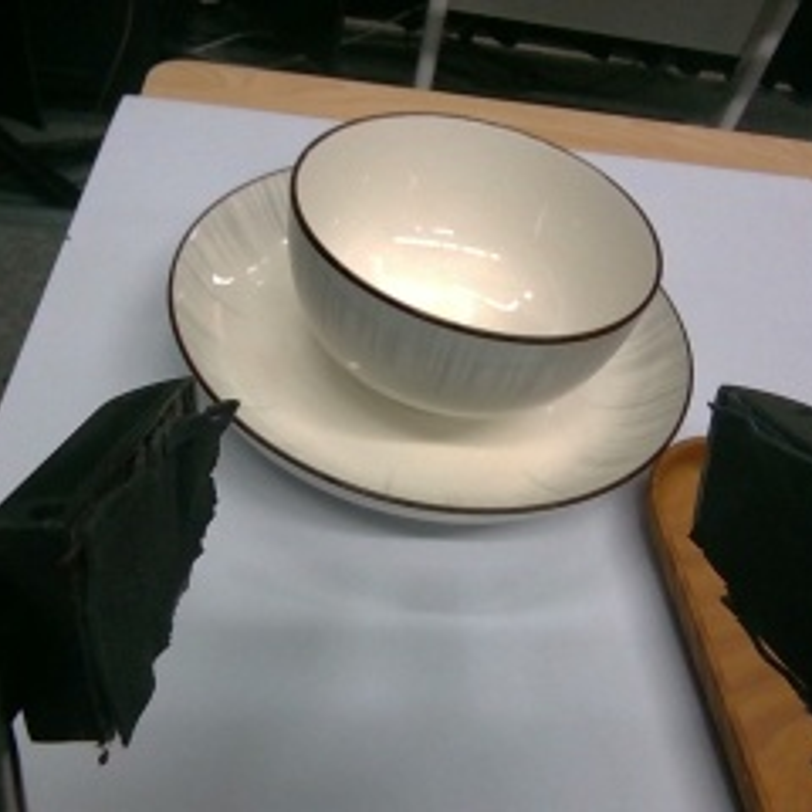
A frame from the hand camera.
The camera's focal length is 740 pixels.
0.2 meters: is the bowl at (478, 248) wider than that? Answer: Nope
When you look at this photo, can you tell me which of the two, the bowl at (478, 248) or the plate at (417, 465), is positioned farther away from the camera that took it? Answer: The bowl
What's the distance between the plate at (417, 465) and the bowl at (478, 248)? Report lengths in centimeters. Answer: Around 9.1 centimeters
